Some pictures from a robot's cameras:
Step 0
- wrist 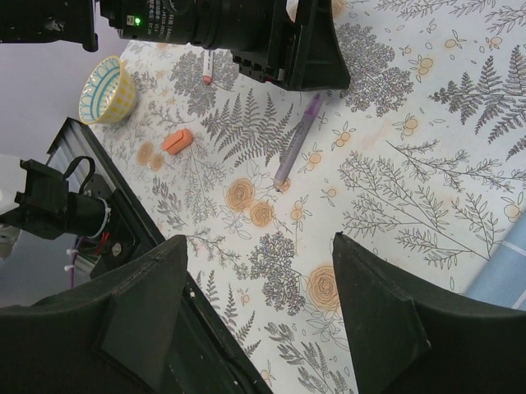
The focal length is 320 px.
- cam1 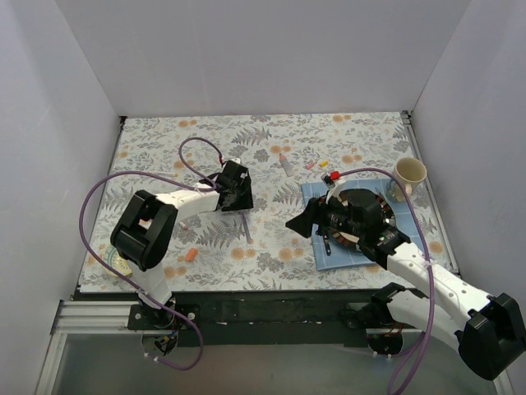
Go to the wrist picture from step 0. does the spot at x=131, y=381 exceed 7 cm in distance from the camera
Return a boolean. True
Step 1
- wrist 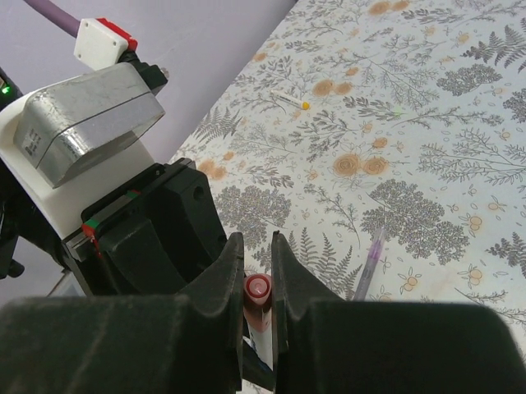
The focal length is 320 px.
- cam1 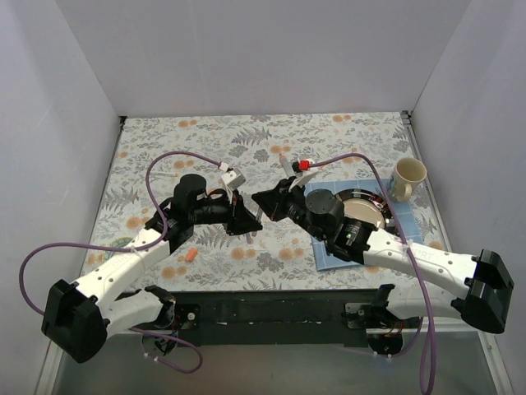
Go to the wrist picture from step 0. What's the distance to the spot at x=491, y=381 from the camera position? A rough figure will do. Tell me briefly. Roughly 5 cm.
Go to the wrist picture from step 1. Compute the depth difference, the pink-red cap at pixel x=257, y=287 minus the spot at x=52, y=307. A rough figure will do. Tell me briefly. By about 8 cm.
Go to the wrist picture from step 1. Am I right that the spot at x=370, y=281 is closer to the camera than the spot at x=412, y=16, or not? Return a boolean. True
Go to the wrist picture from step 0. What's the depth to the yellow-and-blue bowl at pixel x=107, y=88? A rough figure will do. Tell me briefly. It's 57 cm away.
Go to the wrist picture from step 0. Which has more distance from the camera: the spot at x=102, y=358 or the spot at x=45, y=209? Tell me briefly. The farther one is the spot at x=45, y=209.
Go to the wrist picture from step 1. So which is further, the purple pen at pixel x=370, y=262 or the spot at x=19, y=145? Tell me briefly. It would be the purple pen at pixel x=370, y=262.
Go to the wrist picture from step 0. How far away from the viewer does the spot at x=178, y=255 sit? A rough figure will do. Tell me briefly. Depth: 13 cm.
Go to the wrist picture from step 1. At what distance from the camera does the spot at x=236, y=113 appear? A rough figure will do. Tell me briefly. It's 66 cm away.
